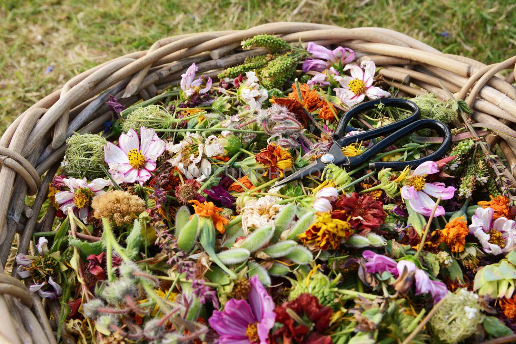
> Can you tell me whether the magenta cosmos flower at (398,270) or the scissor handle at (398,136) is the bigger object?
The scissor handle
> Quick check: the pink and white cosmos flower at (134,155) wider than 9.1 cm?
No
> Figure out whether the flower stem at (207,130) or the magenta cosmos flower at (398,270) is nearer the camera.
The magenta cosmos flower
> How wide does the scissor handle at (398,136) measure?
~3.5 cm
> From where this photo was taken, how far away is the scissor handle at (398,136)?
~52.9 cm
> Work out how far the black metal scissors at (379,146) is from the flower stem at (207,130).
~15.6 cm
